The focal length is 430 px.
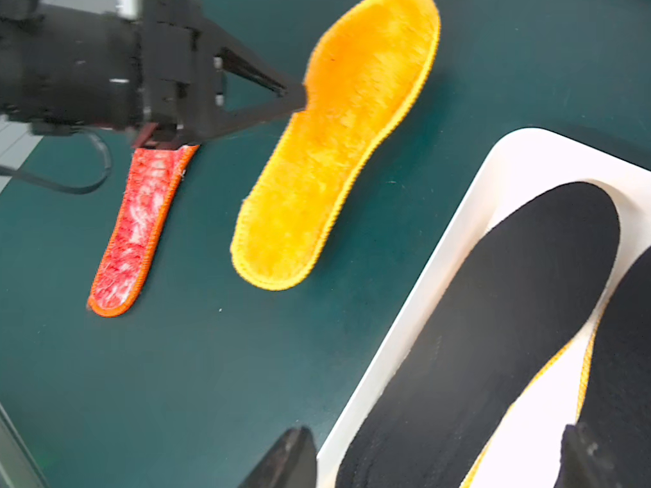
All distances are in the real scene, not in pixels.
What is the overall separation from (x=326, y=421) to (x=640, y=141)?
281 mm

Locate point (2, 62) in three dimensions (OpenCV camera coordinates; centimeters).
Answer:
(-14.4, -7.9, 23.1)

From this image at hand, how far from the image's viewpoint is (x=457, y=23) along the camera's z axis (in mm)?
360

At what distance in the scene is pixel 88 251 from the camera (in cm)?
48.6

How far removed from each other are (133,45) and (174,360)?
0.23 meters

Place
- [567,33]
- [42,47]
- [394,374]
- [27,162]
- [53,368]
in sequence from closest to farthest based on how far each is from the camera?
[42,47] → [394,374] → [567,33] → [53,368] → [27,162]

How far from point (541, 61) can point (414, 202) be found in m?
0.15

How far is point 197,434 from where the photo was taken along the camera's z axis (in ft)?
1.16

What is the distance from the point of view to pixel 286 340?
342 millimetres

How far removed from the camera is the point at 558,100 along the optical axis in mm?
293

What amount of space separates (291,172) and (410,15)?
0.464 ft

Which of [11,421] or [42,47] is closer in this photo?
[42,47]

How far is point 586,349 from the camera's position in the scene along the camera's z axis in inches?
9.23

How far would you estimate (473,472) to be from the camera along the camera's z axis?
244 millimetres

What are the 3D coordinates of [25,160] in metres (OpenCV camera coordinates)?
(-0.350, -0.098, 0.608)

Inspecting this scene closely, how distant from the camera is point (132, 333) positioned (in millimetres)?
419

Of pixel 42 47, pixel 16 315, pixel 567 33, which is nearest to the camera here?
pixel 42 47

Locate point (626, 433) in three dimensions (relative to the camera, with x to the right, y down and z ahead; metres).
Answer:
(0.156, 0.092, 0.202)

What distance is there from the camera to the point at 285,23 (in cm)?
46.4

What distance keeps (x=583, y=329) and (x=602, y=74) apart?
18.1cm

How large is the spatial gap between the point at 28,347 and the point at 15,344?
0.063 ft

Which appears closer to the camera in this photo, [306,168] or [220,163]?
[306,168]

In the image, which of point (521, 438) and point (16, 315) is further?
point (16, 315)
